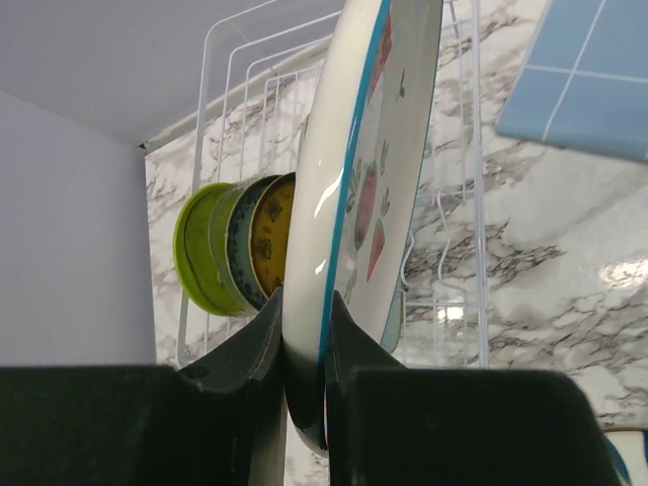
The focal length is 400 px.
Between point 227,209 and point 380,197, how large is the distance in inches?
7.88

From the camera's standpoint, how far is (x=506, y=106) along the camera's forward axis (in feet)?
1.30

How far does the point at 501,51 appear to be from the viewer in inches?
16.43

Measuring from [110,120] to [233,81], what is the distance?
0.22 metres

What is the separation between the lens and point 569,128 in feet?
1.19

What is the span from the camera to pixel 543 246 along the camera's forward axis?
371mm

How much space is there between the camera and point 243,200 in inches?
14.91

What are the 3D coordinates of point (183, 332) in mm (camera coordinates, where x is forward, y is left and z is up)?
(430, 155, -92)

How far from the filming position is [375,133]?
17.6 cm

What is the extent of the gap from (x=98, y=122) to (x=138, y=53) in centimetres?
18.4

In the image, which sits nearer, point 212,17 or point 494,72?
point 494,72

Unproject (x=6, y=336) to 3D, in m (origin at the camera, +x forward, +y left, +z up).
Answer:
(0.465, 0.380, -0.105)

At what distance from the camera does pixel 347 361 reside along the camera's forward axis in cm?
8.0

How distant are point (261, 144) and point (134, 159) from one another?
0.30 meters

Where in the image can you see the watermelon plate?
(358, 153)

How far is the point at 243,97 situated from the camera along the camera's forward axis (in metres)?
0.59

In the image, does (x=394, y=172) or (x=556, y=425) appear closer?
(x=556, y=425)

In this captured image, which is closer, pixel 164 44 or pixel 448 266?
pixel 448 266
